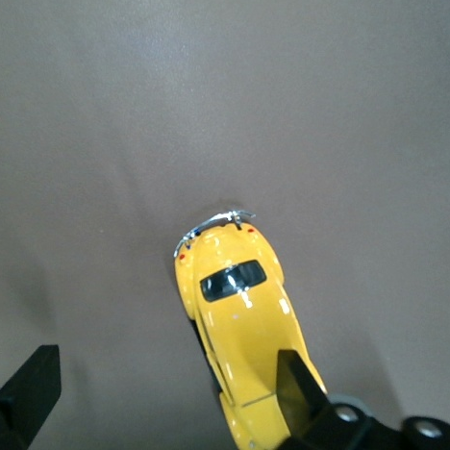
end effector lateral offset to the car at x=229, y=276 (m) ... right by 0.024
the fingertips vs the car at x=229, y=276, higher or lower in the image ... lower
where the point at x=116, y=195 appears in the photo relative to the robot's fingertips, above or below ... above
